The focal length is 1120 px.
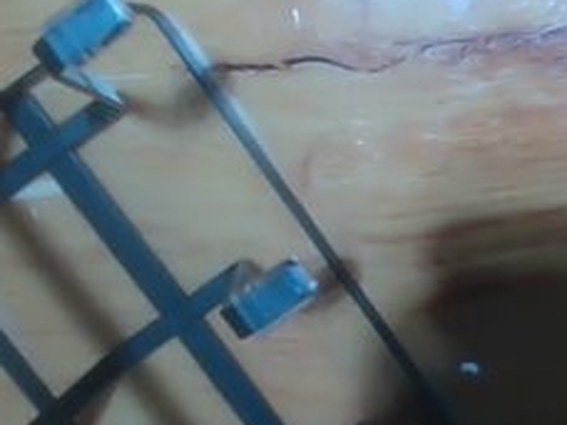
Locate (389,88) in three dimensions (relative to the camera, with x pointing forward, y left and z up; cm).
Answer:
(40.8, -3.8, 4.5)

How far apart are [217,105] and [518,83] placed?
0.359 feet

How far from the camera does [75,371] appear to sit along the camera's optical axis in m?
0.44

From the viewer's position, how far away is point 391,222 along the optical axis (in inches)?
16.36

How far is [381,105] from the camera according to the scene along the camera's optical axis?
0.41m

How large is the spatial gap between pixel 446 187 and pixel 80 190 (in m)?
0.13

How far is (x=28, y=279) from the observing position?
1.439 feet

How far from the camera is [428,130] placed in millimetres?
408

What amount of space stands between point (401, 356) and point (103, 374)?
0.367ft

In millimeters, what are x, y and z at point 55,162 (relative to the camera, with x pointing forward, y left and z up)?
(429, 82, 18)

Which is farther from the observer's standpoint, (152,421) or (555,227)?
(152,421)

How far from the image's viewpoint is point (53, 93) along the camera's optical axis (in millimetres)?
425

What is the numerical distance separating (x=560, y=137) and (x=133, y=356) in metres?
0.18

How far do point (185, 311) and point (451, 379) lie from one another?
10.3 cm

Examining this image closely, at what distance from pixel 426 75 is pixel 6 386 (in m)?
0.20

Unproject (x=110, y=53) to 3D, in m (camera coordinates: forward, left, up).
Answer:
(0.421, 0.061, 0.057)

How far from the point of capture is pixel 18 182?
17.02 inches

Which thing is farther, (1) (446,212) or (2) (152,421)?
(2) (152,421)

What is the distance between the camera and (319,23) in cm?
40.8

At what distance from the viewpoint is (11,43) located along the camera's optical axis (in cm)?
42.5
